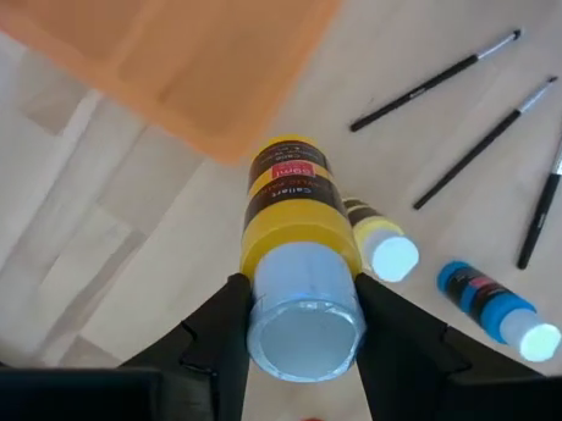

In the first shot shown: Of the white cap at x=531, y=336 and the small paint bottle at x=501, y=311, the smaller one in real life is the white cap.
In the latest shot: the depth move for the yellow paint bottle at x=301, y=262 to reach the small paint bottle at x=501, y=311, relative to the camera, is farther
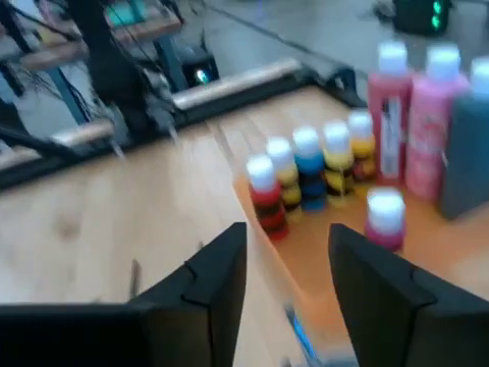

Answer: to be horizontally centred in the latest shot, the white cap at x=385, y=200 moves left.
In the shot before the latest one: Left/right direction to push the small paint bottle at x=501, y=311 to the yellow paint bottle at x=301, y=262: left.
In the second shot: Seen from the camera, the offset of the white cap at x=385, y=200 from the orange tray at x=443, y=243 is 9cm left, 5cm up and 7cm back.
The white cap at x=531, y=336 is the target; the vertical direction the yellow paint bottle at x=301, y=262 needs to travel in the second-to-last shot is down.
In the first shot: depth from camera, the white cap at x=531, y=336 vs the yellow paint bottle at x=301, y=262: farther
